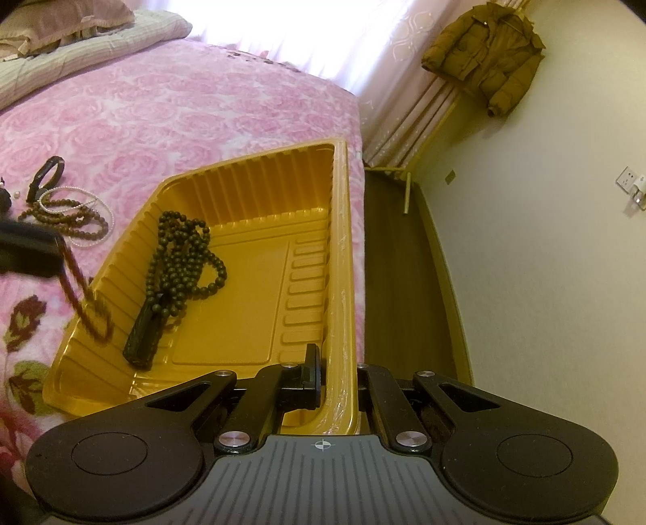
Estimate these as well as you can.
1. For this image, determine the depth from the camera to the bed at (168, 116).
The camera is 18.7 in from the bed at (168, 116).
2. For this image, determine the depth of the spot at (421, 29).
The camera is 47.9 in from the spot at (421, 29).
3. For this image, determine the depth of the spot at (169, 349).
The camera is 8.4 in from the spot at (169, 349).
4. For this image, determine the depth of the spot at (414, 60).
The camera is 53.8 in from the spot at (414, 60).
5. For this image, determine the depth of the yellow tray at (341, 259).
The camera is 5.6 in from the yellow tray at (341, 259).
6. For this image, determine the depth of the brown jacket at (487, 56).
The camera is 44.6 in from the brown jacket at (487, 56).
